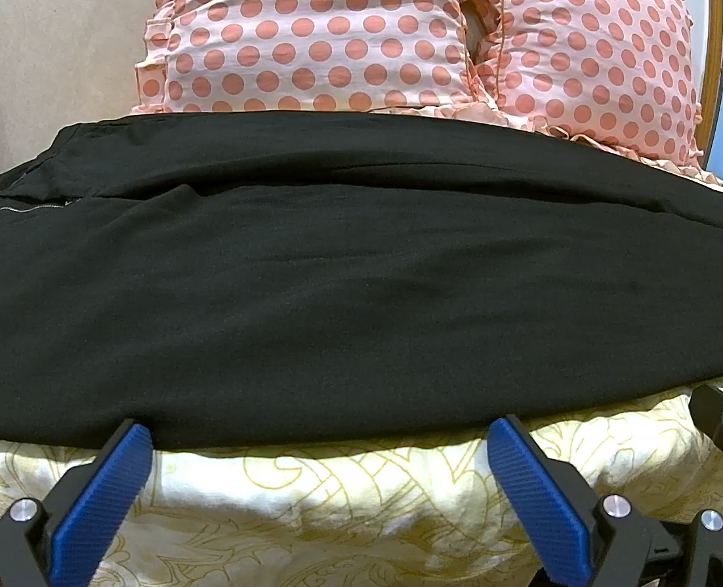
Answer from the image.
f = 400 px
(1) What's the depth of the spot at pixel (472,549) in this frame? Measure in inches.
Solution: 4.1 in
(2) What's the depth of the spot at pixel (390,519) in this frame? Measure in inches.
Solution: 3.9 in
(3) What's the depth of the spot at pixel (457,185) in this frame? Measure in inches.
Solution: 10.1 in
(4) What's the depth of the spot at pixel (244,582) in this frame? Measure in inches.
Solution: 4.2 in
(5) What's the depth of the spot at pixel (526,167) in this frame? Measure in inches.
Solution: 10.7 in
